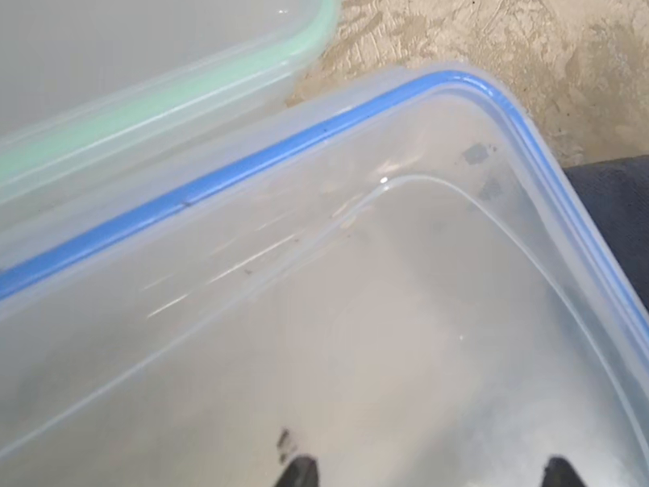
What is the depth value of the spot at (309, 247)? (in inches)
7.1 inches

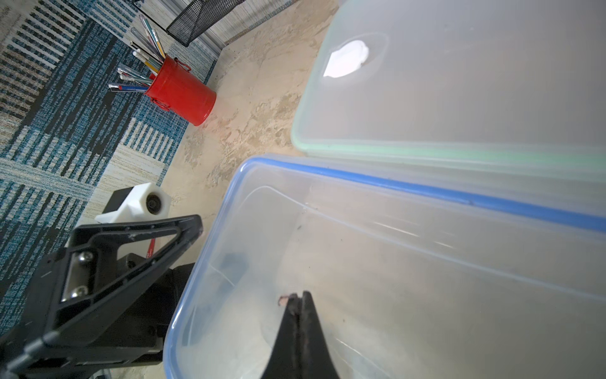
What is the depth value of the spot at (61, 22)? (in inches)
18.2 inches

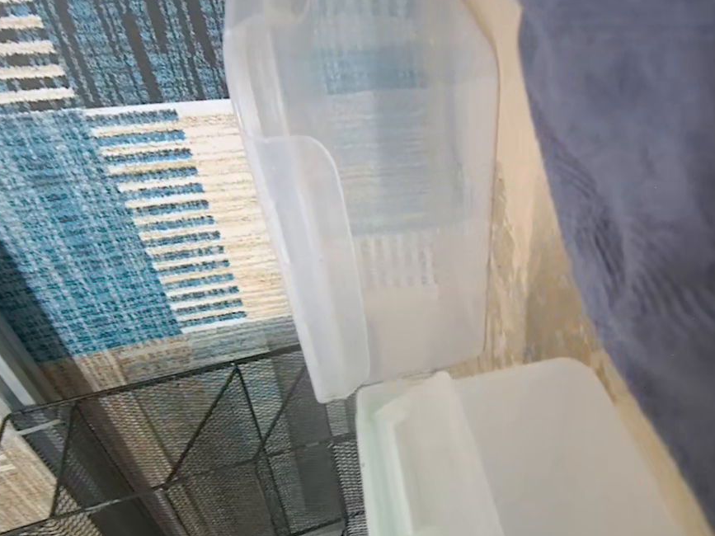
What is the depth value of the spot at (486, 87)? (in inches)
10.1 inches

